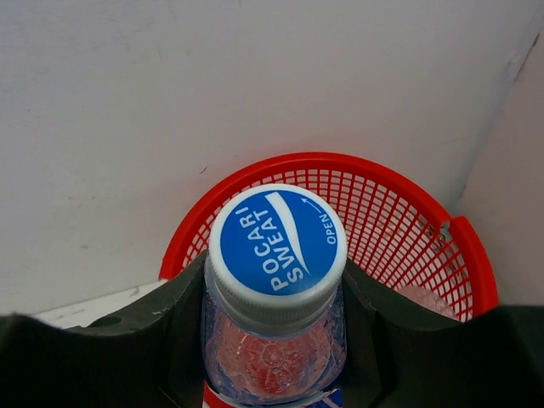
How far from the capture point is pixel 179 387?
3.51 inches

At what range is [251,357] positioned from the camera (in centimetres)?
9.8

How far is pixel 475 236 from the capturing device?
26.4 centimetres

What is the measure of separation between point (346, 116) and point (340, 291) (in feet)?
0.80

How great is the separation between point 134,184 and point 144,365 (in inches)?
11.28

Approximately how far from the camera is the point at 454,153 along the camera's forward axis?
0.41 meters

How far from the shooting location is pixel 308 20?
241 mm

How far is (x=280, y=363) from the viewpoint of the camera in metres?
0.10

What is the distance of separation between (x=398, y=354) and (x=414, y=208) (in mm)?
270

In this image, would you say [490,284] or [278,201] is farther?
[490,284]

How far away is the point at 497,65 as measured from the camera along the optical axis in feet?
1.04

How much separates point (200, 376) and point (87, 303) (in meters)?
0.46

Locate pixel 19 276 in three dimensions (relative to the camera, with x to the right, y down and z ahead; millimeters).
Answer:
(-309, 85, 398)

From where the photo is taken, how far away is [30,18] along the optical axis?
19.9 cm

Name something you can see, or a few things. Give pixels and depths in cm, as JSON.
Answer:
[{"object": "bin", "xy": [478, 259], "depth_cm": 25.5}, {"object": "blue-capped bottle", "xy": [276, 246], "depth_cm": 9.0}]

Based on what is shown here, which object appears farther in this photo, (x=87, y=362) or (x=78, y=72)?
(x=78, y=72)

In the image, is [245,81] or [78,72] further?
[245,81]

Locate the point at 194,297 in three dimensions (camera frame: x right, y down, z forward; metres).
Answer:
(-0.026, 0.029, 0.104)
